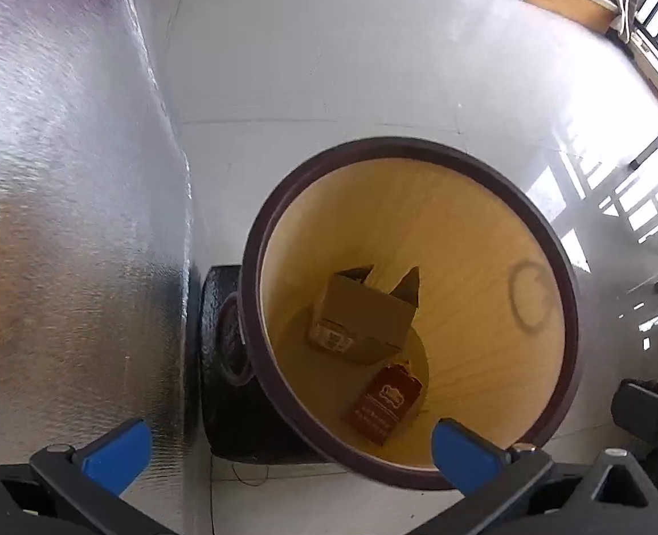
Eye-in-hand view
distance from camera to the black textured block at (230, 409)?
45.6 cm
I need to know which is nearer the camera, the round bin at (571, 306) or the small red packet at (386, 403).
The round bin
Tell me the distance between the round bin at (571, 306) and the spot at pixel (354, 458).
20.4 cm
closest to cam between the brown cardboard box at (366, 318) and the spot at pixel (354, 458)?
The spot at pixel (354, 458)
Of the spot at pixel (274, 89) and the spot at pixel (204, 188), which lies nearer to the camera?
The spot at pixel (204, 188)
How far away from the viewer does the spot at pixel (522, 225) sit?
31.9 cm
Is the spot at pixel (234, 36) less than 180 cm from the camera? (yes/no)
Yes
How far back from the lens is the spot at pixel (403, 32)?
126.3 cm
